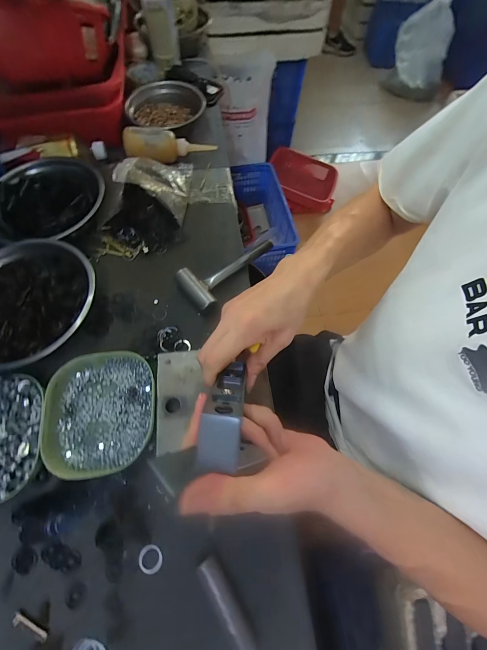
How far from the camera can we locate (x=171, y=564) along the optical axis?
0.33 meters

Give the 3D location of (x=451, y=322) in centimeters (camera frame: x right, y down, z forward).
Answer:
(18.8, -0.2, 26.3)

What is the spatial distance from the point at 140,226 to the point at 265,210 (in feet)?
4.29

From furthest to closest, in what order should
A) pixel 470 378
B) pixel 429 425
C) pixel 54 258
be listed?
pixel 54 258
pixel 429 425
pixel 470 378

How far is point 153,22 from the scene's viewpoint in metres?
0.68

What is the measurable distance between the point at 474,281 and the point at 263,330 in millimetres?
186

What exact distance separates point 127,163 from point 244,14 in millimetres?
1130

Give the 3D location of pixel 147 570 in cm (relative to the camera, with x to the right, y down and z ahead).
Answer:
(-10.7, 27.3, 32.3)

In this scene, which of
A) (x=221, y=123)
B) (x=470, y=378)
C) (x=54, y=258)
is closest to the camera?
(x=470, y=378)

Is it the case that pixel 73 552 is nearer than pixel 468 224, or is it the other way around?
pixel 468 224

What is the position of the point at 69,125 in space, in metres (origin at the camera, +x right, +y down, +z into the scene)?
(-0.336, -0.386, 0.563)

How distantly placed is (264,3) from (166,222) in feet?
4.19

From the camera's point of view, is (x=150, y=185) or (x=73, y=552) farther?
(x=150, y=185)

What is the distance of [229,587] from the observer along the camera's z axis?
0.31m

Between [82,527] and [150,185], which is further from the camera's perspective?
[150,185]

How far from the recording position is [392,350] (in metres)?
0.34

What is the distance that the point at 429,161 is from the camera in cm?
33.1

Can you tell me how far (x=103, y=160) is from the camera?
57.4 cm

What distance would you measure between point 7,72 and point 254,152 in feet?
3.53

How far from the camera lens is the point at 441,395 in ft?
0.92

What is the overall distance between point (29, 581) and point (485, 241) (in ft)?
1.84

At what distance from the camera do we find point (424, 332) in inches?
11.68

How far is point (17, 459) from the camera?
0.35 metres
